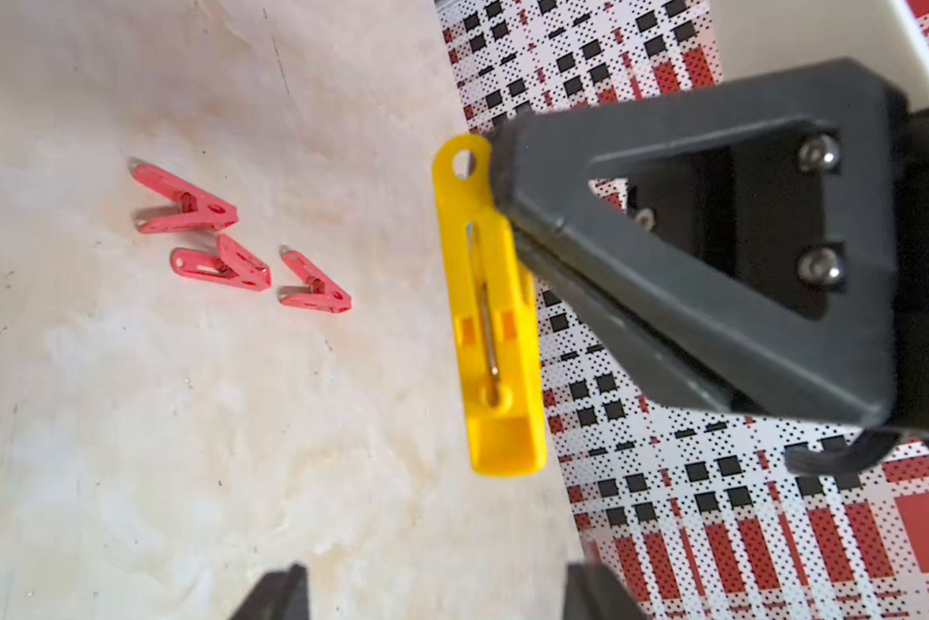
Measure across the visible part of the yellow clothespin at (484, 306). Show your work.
Physical span ≈ 1.3 cm
Opposite edges: (451, 311), (534, 300)
Span in pixels = √((534 - 451)² + (311 - 300)²) = 84 px
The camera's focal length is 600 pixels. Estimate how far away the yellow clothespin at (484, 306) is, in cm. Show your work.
Depth = focal length × physical span / span in pixels = 600 × 1.3 / 84 = 9.3 cm
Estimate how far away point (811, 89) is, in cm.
11.1
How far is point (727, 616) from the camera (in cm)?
63.2
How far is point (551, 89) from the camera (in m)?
0.749
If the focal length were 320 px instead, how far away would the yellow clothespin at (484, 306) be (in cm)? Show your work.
Depth = focal length × physical span / span in pixels = 320 × 1.3 / 84 = 5.0 cm
